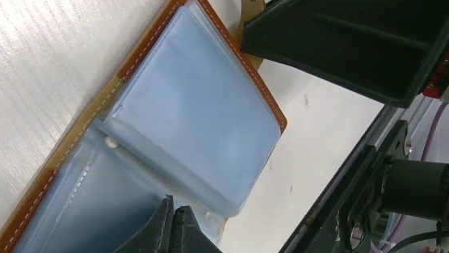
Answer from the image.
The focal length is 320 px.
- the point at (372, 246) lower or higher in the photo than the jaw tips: lower
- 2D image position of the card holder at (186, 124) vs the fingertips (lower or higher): higher
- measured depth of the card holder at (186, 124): 14 centimetres
